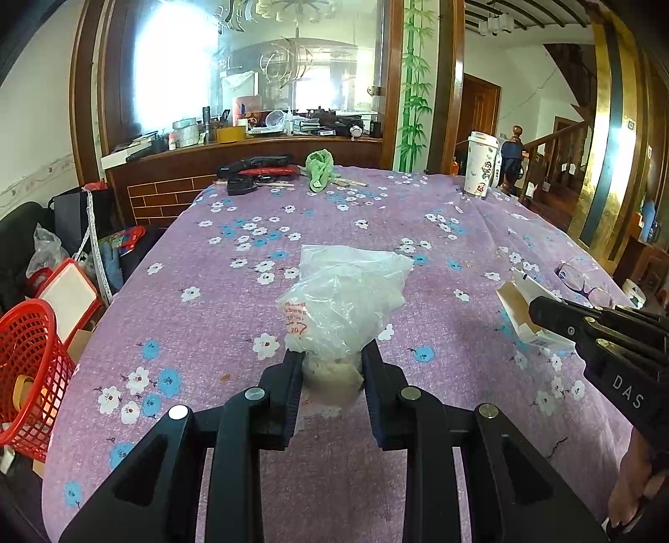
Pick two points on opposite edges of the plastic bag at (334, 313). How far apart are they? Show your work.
True span ≈ 6.0 cm
Endpoints: (304, 376), (365, 250)
Span in the image = √((365 − 304)² + (376 − 250)²) = 140 px
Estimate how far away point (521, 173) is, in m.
2.32
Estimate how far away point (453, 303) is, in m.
0.26
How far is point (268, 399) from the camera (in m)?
0.07
